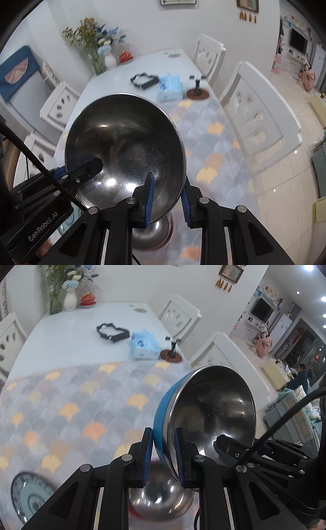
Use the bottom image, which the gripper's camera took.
Depth comparison of the white table seen at [75, 332] and the fan-patterned mat seen at [75, 408]: the farther is the white table.
Depth comparison of the point at [265, 388] and the tissue pack seen at [143, 347]: the farther is the tissue pack seen at [143, 347].
Depth comparison of the point at [73, 490] and the wooden disc seen at [171, 354]: the farther is the wooden disc seen at [171, 354].
Depth comparison of the point at [213, 321] and the point at [155, 395]: the farther is the point at [213, 321].
Depth comparison of the point at [131, 403] and the point at [202, 459]: the farther is the point at [131, 403].
The estimated depth of the point at [66, 494] from the camera is 42 millimeters.
In the real scene, the white table seen at [75, 332] and the fan-patterned mat seen at [75, 408] are separated by 421 millimeters, point to point.
The actual distance between the wooden disc seen at [171, 354] and the tissue pack seen at [143, 347] is close to 117 millimeters.
